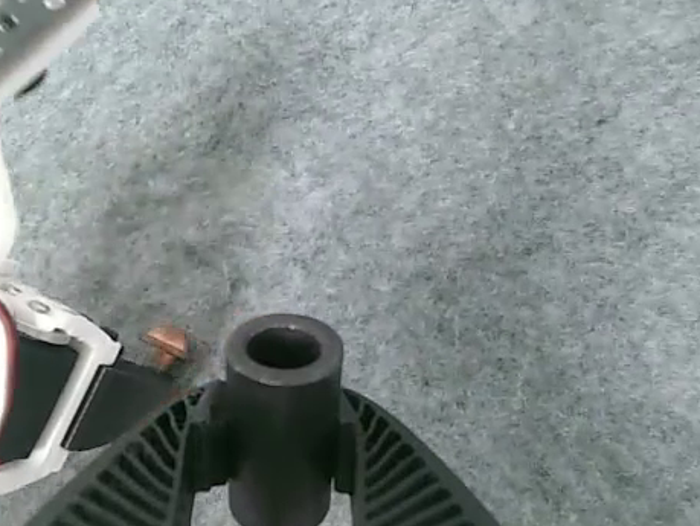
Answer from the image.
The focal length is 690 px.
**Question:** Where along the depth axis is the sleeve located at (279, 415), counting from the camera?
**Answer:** 4.2 inches or so.

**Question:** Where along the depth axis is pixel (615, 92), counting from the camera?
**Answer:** 10.1 inches or so.

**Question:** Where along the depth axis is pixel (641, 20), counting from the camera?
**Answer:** 10.4 inches or so.

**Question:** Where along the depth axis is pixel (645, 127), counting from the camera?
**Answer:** 9.7 inches or so.

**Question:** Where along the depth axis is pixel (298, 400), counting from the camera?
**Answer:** 4.2 inches or so.

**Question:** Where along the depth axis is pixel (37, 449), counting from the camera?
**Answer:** 6.8 inches or so.

